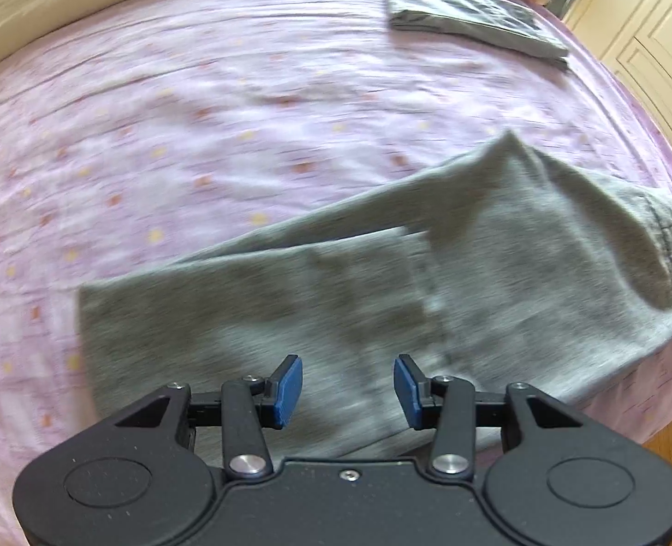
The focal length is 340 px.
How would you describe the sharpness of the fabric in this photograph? Slightly blurred
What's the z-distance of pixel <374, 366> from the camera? around 20.2 cm
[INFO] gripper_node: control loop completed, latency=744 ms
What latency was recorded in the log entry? 744 ms
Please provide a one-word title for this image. Laundry
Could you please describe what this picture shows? A black gripper with blue-tipped fingers is positioned above a partly folded grey cloth item on a patterned pinkish-purple sheet, with another folded grey item in the background.
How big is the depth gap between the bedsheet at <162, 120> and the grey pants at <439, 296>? around 4.9 cm
